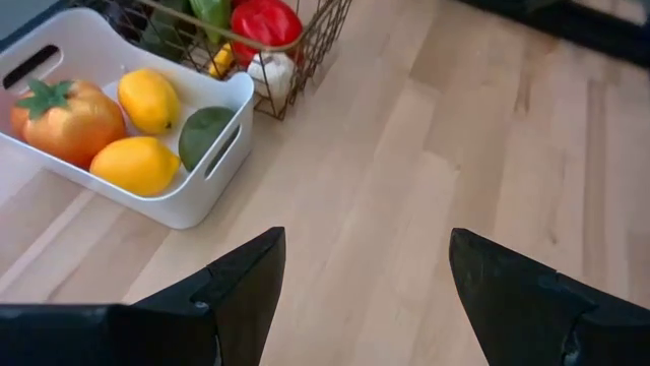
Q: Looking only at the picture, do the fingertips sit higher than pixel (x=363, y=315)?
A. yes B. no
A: A. yes
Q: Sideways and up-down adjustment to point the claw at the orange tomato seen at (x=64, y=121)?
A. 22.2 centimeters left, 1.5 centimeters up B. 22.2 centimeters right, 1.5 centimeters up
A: A. 22.2 centimeters left, 1.5 centimeters up
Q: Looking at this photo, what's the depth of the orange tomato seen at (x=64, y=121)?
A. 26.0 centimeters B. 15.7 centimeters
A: A. 26.0 centimeters
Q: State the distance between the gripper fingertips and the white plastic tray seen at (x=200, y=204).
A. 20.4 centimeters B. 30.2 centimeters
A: A. 20.4 centimeters
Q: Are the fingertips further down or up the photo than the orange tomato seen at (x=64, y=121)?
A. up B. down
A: B. down
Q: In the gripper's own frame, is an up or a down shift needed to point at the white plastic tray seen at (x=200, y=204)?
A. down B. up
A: A. down
